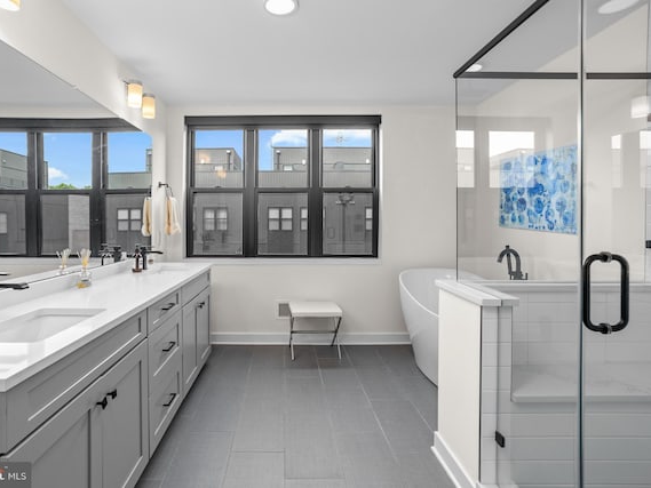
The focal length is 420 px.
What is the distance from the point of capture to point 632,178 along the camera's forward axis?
1269mm

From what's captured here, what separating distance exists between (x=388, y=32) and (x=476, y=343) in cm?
204

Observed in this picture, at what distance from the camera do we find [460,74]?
7.61 ft

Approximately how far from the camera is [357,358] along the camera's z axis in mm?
3940

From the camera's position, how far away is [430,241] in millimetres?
4400

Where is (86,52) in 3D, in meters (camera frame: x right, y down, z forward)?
(-1.51, -1.21, 2.62)

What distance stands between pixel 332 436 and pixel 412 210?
2558 mm

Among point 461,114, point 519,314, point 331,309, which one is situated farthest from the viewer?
point 331,309

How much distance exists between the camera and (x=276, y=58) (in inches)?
123

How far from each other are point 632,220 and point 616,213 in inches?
1.8

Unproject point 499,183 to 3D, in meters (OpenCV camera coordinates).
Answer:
(0.80, -0.28, 1.94)

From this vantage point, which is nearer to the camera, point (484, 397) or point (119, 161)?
point (484, 397)

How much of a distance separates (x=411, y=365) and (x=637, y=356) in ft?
8.55

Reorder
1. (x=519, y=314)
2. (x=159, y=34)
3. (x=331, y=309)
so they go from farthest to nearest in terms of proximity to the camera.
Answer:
(x=331, y=309), (x=159, y=34), (x=519, y=314)

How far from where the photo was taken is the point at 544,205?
1.64 metres

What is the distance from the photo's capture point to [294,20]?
256 cm

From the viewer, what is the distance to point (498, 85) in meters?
1.98

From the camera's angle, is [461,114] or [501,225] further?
[461,114]

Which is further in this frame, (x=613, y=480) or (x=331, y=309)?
(x=331, y=309)

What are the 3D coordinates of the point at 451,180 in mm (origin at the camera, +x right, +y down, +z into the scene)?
(1301, -664, 4380)

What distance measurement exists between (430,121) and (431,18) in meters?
1.85

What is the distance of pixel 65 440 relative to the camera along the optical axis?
1.28m

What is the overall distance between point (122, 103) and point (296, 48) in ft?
4.51
